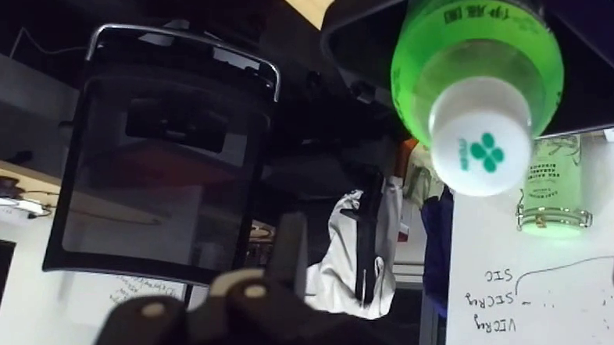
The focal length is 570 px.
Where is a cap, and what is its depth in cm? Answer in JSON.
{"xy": [479, 115], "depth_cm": 16.8}
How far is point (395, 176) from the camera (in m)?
2.608
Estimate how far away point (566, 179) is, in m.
0.865
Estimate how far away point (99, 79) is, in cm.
151.0
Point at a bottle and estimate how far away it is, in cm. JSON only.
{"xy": [475, 65], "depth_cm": 19.2}
